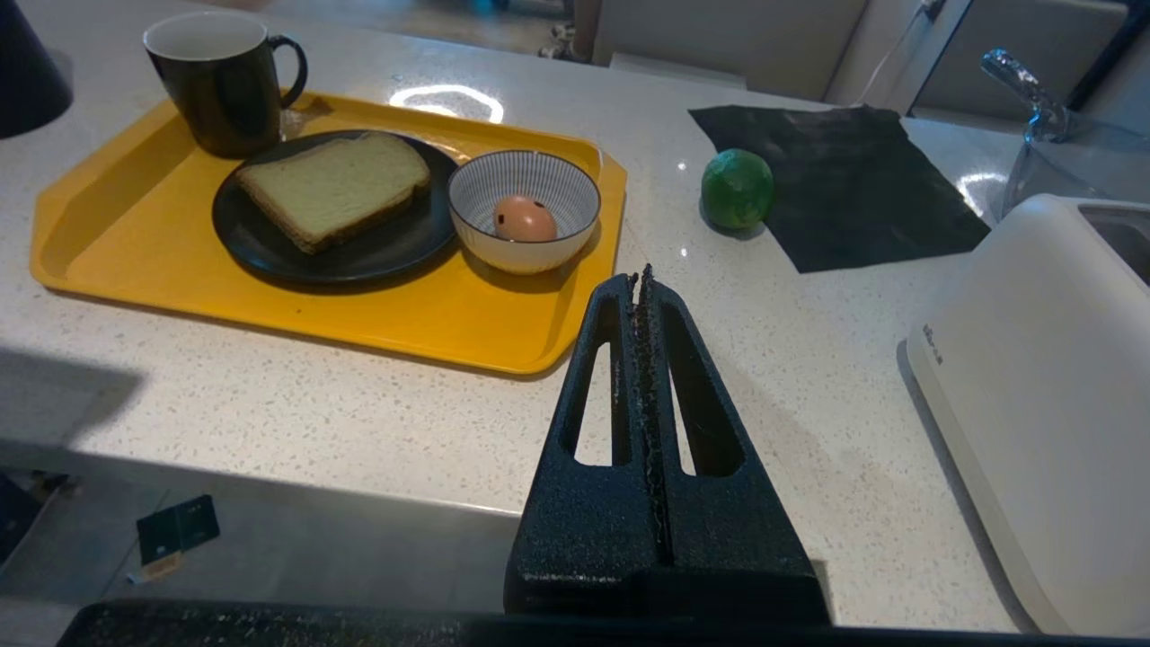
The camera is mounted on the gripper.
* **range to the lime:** 49.8 centimeters
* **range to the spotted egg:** 44.4 centimeters
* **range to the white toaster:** 31.3 centimeters
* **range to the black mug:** 46.5 centimeters
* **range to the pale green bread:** 47.4 centimeters
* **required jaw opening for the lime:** 6.3 centimeters
